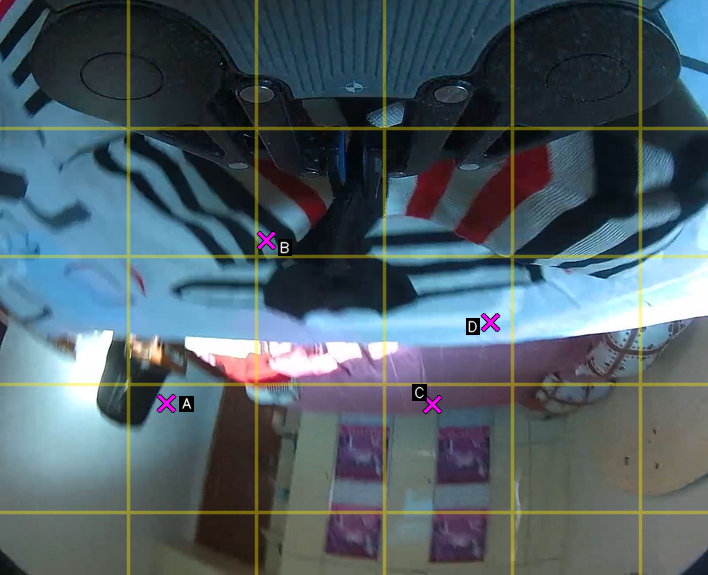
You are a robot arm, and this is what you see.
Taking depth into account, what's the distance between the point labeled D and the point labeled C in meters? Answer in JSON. {"estimate_m": 1.58}
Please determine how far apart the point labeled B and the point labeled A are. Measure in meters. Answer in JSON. {"estimate_m": 3.16}
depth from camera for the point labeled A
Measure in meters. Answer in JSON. {"estimate_m": 2.59}
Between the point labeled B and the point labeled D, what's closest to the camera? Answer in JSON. {"estimate": "point labeled B"}
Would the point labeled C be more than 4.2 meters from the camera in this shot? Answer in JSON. {"estimate": false}
